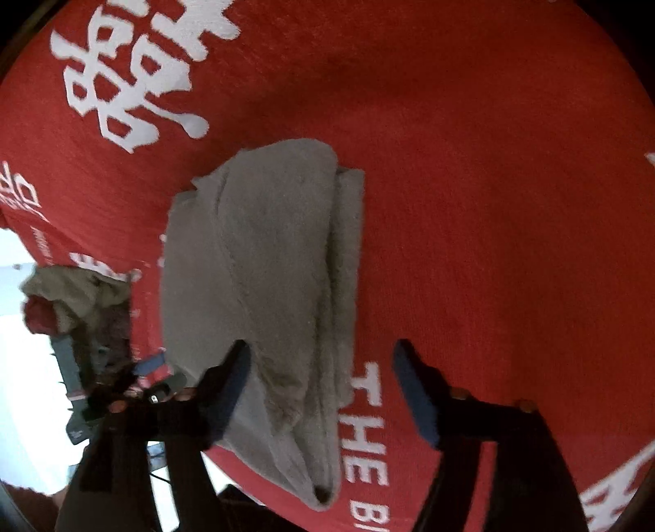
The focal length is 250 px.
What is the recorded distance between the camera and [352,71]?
0.353ft

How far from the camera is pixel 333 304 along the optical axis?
15.3 centimetres

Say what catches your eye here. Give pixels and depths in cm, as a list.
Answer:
- red printed cloth (471, 205): 12.2 cm
- folded grey terry garment (262, 287): 15.1 cm

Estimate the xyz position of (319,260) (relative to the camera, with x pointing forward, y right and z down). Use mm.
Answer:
(144, -1, -9)

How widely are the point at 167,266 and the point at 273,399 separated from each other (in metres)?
0.187

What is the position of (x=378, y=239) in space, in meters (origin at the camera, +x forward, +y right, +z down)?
(0.153, 0.035, -0.023)

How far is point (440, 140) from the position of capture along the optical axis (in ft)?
0.427

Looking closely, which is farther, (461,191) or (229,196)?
(229,196)

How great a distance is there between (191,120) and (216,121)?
1.9 centimetres

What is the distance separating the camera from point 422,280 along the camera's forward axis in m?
0.136

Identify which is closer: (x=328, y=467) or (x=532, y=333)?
(x=532, y=333)

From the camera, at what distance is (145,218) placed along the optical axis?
0.941ft

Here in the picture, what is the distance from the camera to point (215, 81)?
107 millimetres

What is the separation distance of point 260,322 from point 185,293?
0.104 metres

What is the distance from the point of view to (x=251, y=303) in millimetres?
153

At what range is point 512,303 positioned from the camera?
0.354ft

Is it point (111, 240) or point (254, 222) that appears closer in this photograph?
point (254, 222)

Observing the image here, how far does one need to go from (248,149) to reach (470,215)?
0.169 meters
